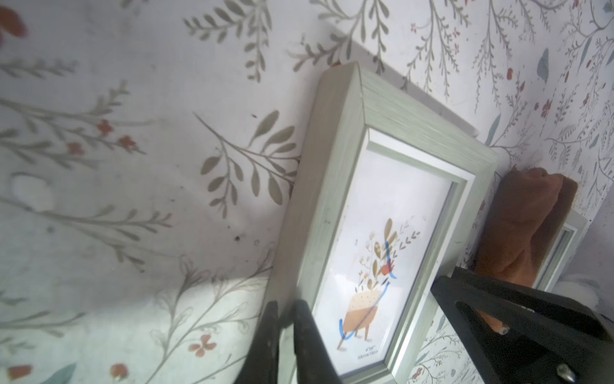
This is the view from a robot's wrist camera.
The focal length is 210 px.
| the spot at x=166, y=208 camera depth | 7.7 cm. |
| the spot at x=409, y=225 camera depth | 13.4 cm. |
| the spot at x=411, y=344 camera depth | 16.5 cm. |
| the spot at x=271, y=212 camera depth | 9.4 cm. |
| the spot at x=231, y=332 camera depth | 10.3 cm. |
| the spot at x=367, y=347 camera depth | 15.0 cm. |
